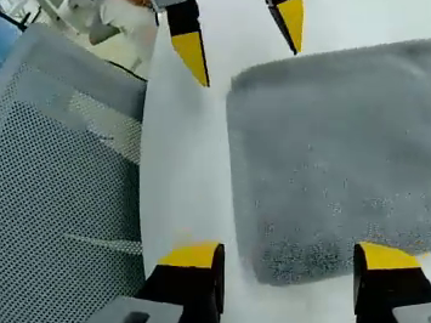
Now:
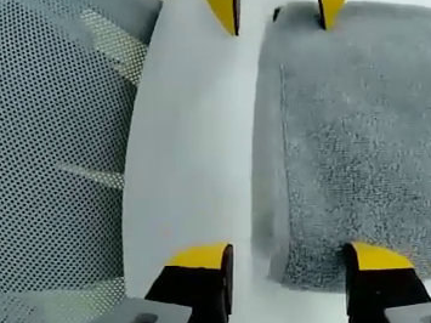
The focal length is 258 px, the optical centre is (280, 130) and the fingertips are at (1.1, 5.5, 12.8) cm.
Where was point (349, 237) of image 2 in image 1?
[316, 240]
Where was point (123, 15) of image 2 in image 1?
[116, 98]
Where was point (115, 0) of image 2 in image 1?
[108, 87]
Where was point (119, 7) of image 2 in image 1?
[112, 93]
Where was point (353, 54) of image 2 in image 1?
[301, 99]
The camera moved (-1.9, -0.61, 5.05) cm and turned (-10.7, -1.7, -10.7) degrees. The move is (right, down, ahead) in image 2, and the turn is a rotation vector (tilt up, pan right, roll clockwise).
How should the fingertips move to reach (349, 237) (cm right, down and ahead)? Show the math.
Match in image 1: (316, 240)
Lens distortion: too large to triangulate
Depth by eye ≈ 12.2 cm
Right of the camera ≈ 3.6 cm
Down from the camera ≈ 5.5 cm
Offset = (right, down, depth) - fingertips = (3.6, 5.5, 12.2) - (1.1, 5.5, 12.8) = (2.5, 0.0, -0.6) cm
Would the fingertips close on that exact spot? maybe
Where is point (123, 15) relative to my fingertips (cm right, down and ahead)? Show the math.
Match in image 1: (116, 98)
Lens distortion: too large to triangulate
Depth by eye ≈ 18.7 cm
Right of the camera ≈ -14.5 cm
Down from the camera ≈ -10.7 cm
Offset = (right, down, depth) - fingertips = (-14.5, -10.7, 18.7) - (1.1, 5.5, 12.8) = (-15.6, -16.2, 5.9) cm
Would the fingertips close on that exact spot? no
